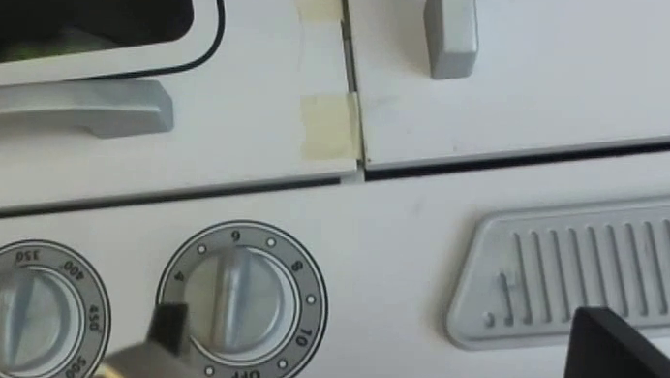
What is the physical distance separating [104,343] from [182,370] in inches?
4.90

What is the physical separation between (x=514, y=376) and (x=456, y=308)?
0.027 meters

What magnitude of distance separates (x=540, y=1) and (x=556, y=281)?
0.310 ft

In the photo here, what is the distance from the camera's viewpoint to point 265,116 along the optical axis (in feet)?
0.804

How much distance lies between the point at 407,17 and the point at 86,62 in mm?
114

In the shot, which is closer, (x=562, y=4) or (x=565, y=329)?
(x=565, y=329)

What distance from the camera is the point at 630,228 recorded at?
0.780ft

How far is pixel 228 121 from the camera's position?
0.802ft

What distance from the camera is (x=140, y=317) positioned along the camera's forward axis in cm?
22.8

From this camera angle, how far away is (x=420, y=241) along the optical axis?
0.777 feet

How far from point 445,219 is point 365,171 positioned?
0.105 ft

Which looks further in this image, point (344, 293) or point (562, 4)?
point (562, 4)

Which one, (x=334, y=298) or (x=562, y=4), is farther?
(x=562, y=4)

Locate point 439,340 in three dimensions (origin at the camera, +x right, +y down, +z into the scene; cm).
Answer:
(3.2, 4.8, 22.9)

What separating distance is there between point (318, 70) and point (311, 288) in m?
0.076

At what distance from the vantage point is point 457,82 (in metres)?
0.248

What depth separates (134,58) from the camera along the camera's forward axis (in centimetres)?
24.9

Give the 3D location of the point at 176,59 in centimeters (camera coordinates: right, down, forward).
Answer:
(-5.6, -4.6, 25.0)

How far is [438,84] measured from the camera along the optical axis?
0.248 metres

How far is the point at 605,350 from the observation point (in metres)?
0.153

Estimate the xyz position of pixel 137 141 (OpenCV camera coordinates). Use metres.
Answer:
(-0.069, -0.016, 0.242)
